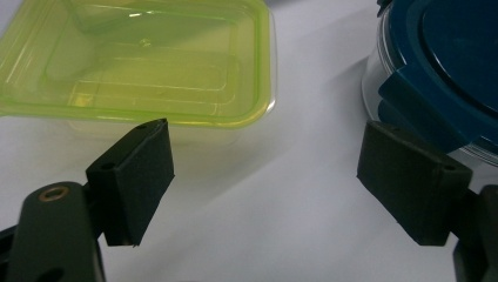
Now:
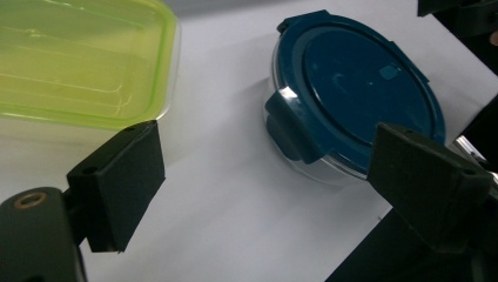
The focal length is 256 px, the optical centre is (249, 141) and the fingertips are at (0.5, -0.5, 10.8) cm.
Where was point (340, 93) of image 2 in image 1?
[468, 61]
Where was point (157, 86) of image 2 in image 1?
[262, 79]
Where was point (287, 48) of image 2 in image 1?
[398, 20]
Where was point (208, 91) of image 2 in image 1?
[300, 81]
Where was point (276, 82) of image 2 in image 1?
[390, 61]
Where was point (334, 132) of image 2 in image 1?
[475, 112]
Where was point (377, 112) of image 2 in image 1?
out of view
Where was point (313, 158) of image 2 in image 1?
[451, 146]
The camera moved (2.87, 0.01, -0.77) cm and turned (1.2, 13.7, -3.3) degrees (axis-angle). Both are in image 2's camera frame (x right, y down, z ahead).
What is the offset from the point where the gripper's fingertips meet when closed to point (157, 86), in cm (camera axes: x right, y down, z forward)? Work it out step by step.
In image 1: (262, 79)
Lens distortion: small
Corrected for the turn = (262, 79) rotated by (-1.2, -13.7, 3.3) degrees = (204, 83)
Disparity in x = 204 − 157 = 47 px
Pixels from centre = 204 − 249 = -45 px
Depth = (focal length × move right − pixels from centre × move ahead) / disparity = (256 × 2.87 − (-45) × (-0.77)) / 47 = (734.72 − 34.65) / 47 = 700.07 / 47 = 14.9 cm
Right of the camera = (x − centre x) × depth / focal length = (157 − 249) × 14.9 / 256 = -5.4 cm
Down from the camera = (y − centre y) × depth / focal length = (86 − 141) × 14.9 / 256 = -3.2 cm
From the fingertips = (right, down, depth) − fingertips = (-5.4, -3.2, 14.9) − (0.5, -0.5, 10.8) = (-5.9, -2.7, 4.1) cm
Between the fingers? no
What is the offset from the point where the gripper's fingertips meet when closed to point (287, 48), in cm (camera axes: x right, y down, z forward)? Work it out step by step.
In image 1: (398, 20)
Lens distortion: small
Corrected for the turn = (398, 20) rotated by (-1.2, -13.7, 3.3) degrees = (330, 44)
Disparity in x = 330 − 287 = 43 px
Pixels from centre = 330 − 249 = 81 px
Depth = (focal length × move right − pixels from centre × move ahead) / disparity = (256 × 2.87 − 81 × (-0.77)) / 43 = (734.72 − (-62.37)) / 43 = 797.09 / 43 = 18.5 cm
Right of the camera = (x − centre x) × depth / focal length = (287 − 249) × 18.5 / 256 = 2.7 cm
Down from the camera = (y − centre y) × depth / focal length = (48 − 141) × 18.5 / 256 = -6.7 cm
From the fingertips = (right, down, depth) − fingertips = (2.7, -6.7, 18.5) − (0.5, -0.5, 10.8) = (2.2, -6.2, 7.7) cm
Between the fingers? no
